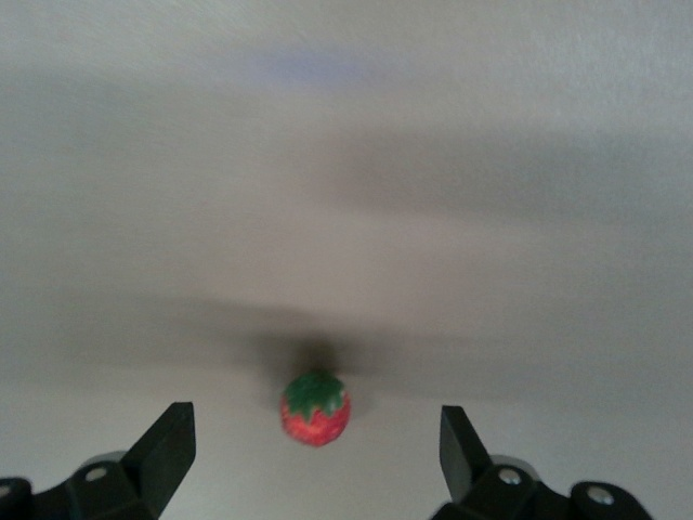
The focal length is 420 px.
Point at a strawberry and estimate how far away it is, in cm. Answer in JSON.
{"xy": [316, 405], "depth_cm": 17.8}
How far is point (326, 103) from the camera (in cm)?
15.5
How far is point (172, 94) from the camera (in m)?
0.15
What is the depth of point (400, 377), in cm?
20.3
